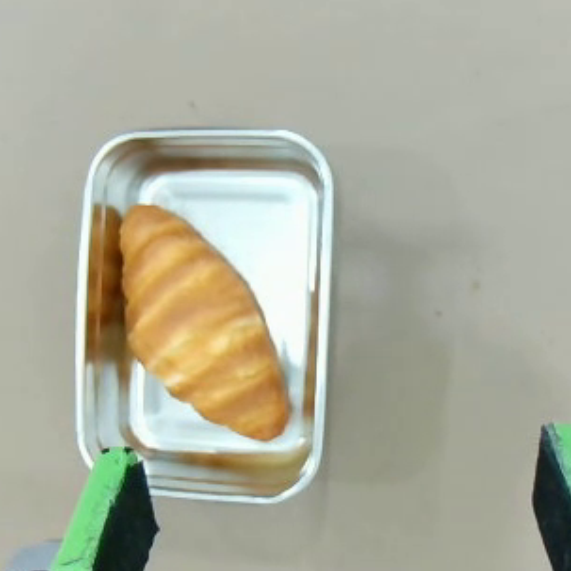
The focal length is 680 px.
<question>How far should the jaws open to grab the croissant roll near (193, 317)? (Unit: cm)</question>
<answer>I'd estimate 6.8 cm.</answer>
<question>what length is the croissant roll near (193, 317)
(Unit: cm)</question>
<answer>13.5 cm end to end.</answer>
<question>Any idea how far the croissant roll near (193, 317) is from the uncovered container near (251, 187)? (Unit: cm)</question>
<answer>I get 8.6 cm.</answer>
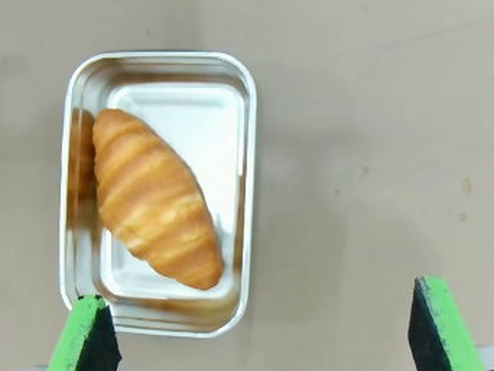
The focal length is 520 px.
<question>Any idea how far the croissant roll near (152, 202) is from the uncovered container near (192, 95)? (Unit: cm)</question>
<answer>I get 8.9 cm.</answer>
